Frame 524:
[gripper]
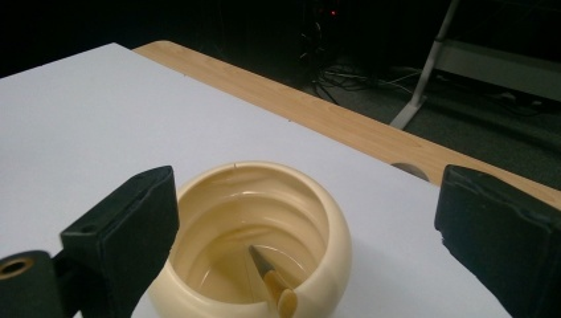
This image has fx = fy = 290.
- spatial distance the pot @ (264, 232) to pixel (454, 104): 182.3 cm
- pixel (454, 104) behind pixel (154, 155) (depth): 135.5 cm
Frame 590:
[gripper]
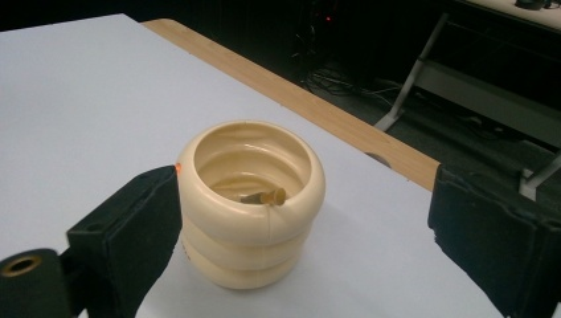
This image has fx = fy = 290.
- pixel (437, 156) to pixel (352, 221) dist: 147.5 cm
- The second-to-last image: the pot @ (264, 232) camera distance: 21.6 cm
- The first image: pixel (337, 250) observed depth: 13.1 cm
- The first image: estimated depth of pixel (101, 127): 34.8 cm
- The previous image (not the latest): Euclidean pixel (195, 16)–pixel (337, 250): 149.6 cm
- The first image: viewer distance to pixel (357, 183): 29.5 cm
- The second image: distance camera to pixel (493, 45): 138.5 cm
